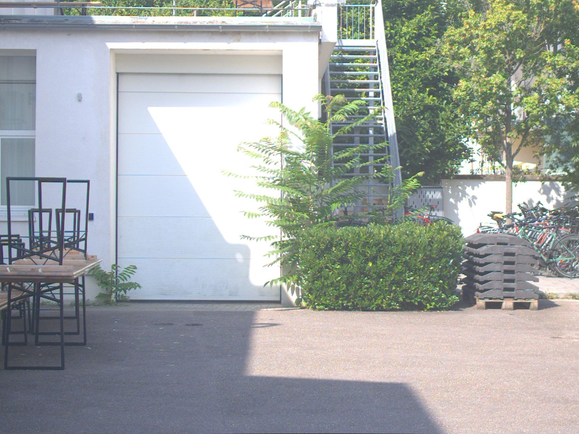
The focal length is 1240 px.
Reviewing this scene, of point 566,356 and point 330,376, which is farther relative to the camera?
point 566,356

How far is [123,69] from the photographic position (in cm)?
1808

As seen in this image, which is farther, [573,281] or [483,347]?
[573,281]

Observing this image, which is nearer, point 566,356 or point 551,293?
point 566,356

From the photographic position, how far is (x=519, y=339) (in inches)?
517

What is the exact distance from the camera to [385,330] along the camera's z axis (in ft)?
45.3

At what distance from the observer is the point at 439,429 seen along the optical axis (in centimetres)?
792

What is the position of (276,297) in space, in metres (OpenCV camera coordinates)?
(-0.19, 1.18, 18.42)

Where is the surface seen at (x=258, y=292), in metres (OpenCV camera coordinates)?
(-0.45, 1.11, 18.43)

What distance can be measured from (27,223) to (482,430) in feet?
36.2

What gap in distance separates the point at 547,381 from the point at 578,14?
15057 mm

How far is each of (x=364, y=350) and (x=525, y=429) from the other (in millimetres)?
4132

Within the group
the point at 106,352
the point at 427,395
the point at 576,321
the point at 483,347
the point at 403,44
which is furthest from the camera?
the point at 403,44

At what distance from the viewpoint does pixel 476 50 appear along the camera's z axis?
2589 cm

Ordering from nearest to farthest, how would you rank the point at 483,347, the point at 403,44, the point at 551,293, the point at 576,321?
the point at 483,347 → the point at 576,321 → the point at 551,293 → the point at 403,44

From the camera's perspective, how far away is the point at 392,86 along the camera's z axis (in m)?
28.6

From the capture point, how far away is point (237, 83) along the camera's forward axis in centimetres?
1835

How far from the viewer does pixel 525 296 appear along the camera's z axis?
16.0 meters

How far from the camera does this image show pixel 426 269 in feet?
51.3

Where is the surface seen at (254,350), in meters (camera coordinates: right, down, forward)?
(-0.33, 1.26, 11.76)

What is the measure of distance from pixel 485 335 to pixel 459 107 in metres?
15.8

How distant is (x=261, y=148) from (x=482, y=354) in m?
7.34

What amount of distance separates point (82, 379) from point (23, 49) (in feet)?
29.6
